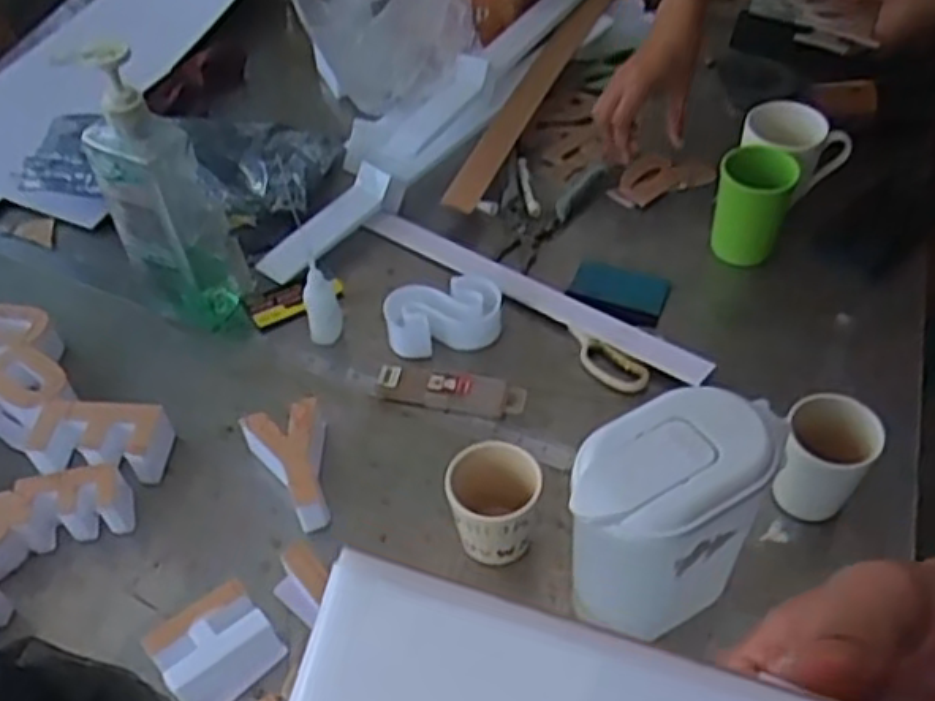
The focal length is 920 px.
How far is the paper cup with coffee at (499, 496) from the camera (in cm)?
74.1
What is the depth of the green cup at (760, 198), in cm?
94.1
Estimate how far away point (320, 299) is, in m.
0.880
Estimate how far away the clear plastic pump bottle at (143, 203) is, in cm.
84.4
